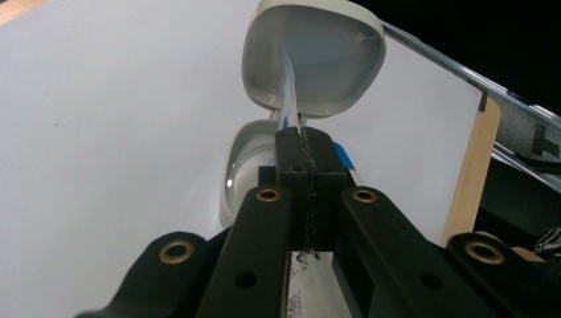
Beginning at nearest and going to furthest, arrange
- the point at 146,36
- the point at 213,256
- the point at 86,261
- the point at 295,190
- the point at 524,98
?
the point at 213,256 → the point at 295,190 → the point at 86,261 → the point at 146,36 → the point at 524,98

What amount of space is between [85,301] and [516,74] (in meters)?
1.524

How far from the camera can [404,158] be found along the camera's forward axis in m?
0.330

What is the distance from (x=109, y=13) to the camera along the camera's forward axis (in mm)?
334

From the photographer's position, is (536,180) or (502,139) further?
(502,139)

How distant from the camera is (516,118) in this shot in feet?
4.743

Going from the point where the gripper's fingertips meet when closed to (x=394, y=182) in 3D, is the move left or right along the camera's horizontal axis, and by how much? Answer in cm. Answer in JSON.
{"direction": "right", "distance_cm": 11.5}

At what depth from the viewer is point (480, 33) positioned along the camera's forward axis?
101.5 centimetres

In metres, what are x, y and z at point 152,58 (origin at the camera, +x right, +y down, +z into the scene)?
(-0.142, -0.112, 0.319)

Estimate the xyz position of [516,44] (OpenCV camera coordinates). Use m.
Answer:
(0.844, -0.411, 1.020)

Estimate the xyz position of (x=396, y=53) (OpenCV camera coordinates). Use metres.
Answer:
(0.163, -0.149, 0.402)

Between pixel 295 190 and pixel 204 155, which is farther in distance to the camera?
pixel 204 155

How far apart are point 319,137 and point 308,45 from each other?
55 millimetres

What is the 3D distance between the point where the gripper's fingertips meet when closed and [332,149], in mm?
12

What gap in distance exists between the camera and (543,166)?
125.6cm

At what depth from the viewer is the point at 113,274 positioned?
223mm

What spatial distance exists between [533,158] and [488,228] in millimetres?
1352

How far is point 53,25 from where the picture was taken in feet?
1.022

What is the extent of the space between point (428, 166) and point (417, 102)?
9.1 centimetres

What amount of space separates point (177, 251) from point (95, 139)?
255 mm

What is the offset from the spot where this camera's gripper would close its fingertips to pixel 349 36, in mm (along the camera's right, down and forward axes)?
(24, -62, 29)

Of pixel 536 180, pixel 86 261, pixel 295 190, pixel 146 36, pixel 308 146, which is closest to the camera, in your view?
pixel 295 190

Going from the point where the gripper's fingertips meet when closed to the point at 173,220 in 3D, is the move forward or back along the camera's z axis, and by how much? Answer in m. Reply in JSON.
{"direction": "forward", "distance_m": 0.138}

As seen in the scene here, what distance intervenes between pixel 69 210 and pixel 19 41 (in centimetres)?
19.8

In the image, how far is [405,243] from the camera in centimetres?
6.1

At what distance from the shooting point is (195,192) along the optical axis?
26.3 cm

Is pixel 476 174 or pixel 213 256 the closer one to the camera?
pixel 213 256
